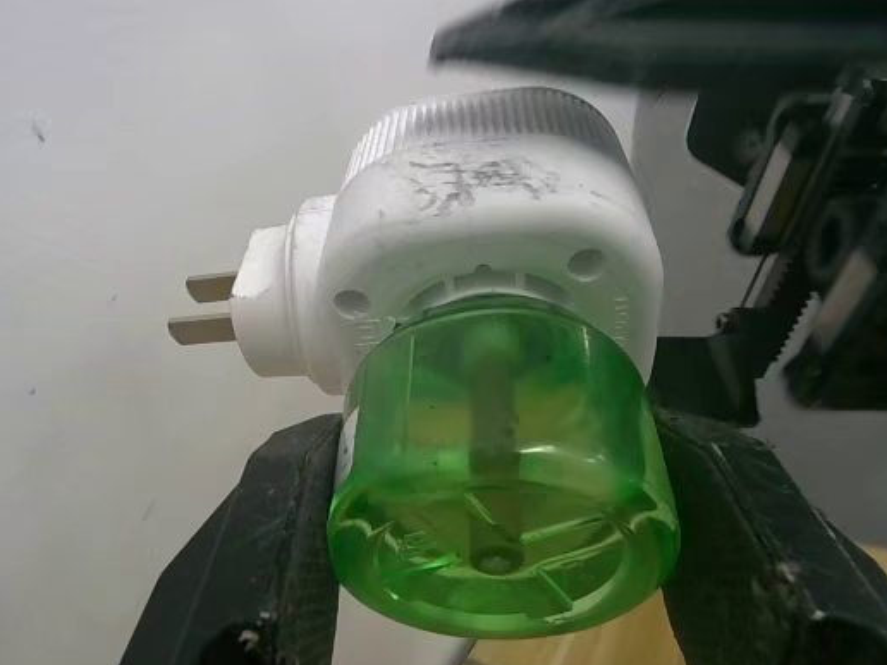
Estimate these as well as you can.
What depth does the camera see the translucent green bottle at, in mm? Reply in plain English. The translucent green bottle sits about 73 mm away.
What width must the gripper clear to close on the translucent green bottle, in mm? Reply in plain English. About 36 mm, judging by the image.
